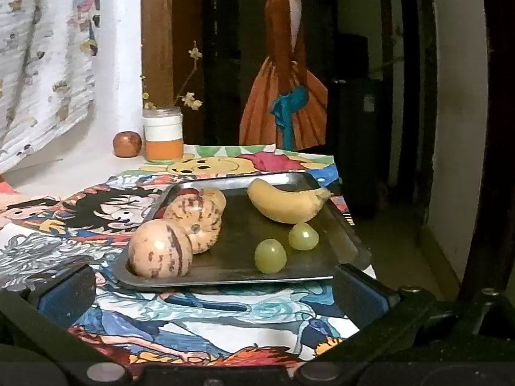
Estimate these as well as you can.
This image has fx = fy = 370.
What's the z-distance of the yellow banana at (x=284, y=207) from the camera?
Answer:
36.5cm
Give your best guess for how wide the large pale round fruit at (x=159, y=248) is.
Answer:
4.7cm
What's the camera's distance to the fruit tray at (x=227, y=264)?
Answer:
30.2cm
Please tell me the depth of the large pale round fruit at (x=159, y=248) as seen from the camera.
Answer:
26.2cm
